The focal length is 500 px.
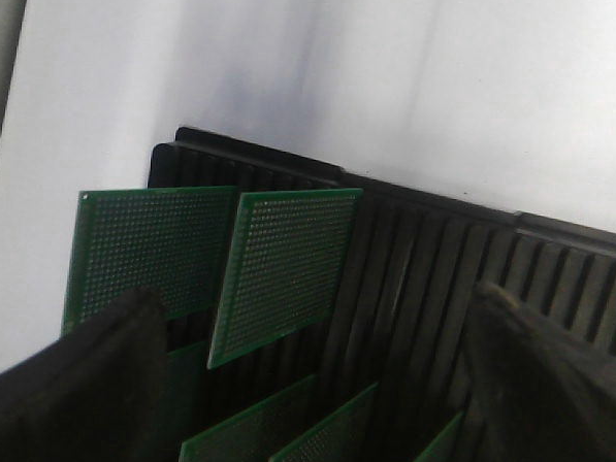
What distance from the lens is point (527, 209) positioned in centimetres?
23.6

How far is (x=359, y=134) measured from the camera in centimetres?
25.1

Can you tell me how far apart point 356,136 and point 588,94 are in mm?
106

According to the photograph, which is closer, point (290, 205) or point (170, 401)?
point (290, 205)

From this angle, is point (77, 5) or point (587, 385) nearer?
point (587, 385)

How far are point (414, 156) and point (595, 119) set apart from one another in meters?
0.081

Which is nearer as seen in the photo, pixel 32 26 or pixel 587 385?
pixel 587 385

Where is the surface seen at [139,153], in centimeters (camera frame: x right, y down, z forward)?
(-9.3, -4.3, 27.9)

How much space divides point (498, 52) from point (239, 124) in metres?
0.132

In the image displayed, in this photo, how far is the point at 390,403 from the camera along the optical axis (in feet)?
0.750

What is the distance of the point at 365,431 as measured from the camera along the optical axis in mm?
232

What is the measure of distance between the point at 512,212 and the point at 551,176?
24 millimetres

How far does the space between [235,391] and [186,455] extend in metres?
0.069

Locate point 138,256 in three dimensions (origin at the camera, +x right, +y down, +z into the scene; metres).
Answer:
(-0.066, 0.010, 0.198)

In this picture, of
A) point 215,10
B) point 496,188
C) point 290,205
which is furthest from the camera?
point 215,10

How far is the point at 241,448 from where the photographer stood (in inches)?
7.99

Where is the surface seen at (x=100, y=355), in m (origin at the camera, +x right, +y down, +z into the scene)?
(-0.034, 0.020, 0.085)

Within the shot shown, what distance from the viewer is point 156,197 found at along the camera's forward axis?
19.6 cm

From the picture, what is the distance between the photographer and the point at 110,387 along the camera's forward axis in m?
0.087

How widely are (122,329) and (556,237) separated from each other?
18.4 centimetres

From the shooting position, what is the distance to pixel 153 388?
105 mm

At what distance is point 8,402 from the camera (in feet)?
0.225

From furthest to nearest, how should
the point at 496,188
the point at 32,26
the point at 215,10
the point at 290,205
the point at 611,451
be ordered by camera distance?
the point at 32,26
the point at 215,10
the point at 496,188
the point at 290,205
the point at 611,451
